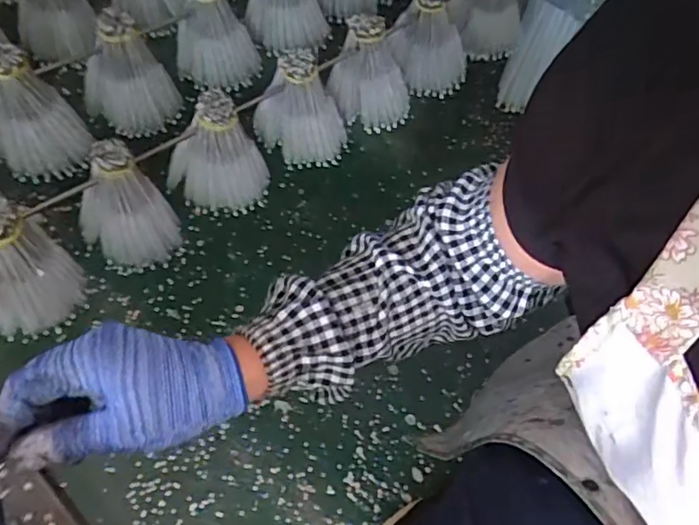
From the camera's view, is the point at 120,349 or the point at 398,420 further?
the point at 398,420

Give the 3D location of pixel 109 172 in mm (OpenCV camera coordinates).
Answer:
(-187, -70, 454)

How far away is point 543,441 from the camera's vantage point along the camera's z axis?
13.43 inches

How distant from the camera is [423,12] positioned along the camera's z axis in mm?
631

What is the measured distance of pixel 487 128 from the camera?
102.8 cm

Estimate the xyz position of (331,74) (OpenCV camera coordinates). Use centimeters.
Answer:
(-1.8, -19.8, 60.7)

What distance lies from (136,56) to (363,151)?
0.469 metres

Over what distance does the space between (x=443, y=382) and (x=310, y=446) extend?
0.196 metres

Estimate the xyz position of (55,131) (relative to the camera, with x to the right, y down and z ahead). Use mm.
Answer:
(-267, -119, 531)

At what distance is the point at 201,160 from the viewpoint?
51.8 cm

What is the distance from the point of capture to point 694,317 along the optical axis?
21.4 centimetres

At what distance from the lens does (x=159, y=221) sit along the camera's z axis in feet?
1.644

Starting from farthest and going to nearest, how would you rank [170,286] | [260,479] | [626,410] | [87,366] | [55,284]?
1. [170,286]
2. [260,479]
3. [55,284]
4. [87,366]
5. [626,410]

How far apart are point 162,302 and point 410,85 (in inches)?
17.39

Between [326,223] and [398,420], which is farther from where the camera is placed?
[326,223]

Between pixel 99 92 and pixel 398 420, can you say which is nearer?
pixel 99 92

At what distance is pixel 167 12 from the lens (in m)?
0.689

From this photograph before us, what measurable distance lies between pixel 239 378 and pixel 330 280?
0.325 ft

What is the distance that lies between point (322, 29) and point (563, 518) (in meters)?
0.588

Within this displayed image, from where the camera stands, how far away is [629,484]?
0.917 feet

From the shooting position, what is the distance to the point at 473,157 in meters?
1.027

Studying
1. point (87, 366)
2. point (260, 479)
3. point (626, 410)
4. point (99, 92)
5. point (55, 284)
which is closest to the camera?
point (626, 410)

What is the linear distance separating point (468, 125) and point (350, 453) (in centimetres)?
62.5
